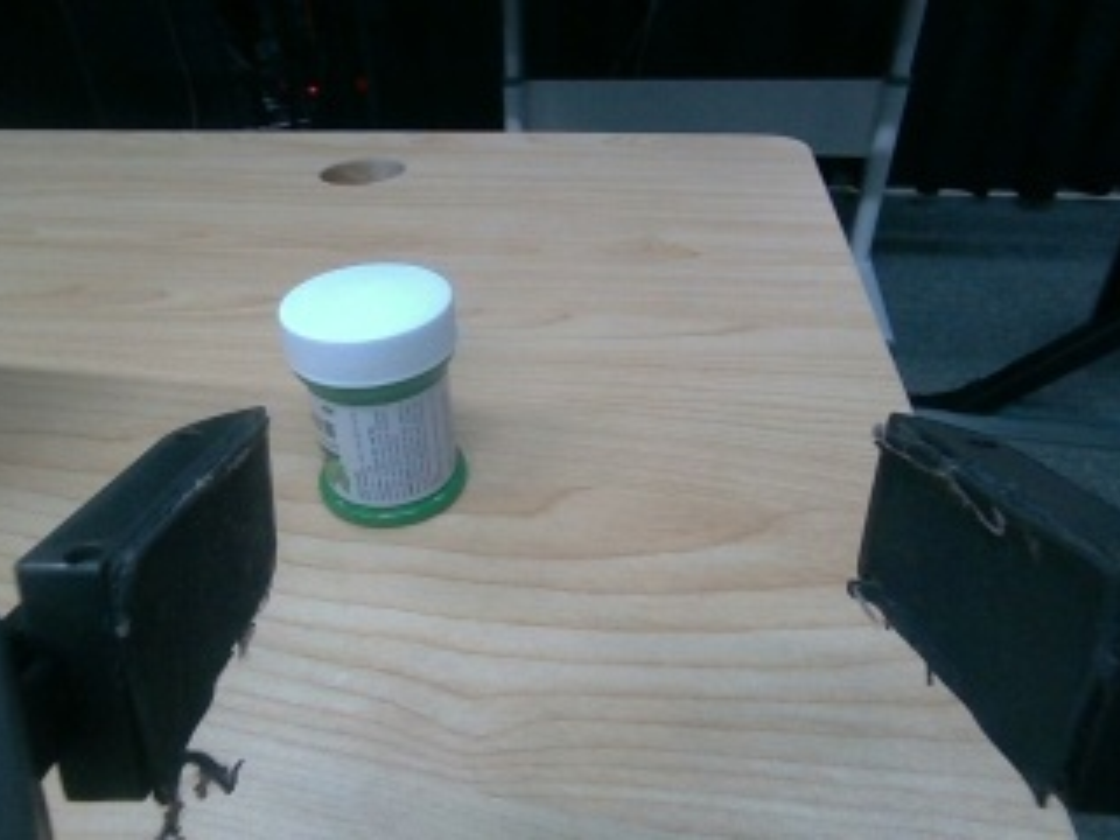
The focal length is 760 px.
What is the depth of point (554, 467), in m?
0.207
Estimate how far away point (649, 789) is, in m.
0.132
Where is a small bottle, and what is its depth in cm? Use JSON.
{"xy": [365, 320], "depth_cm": 16.6}
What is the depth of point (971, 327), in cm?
152.3
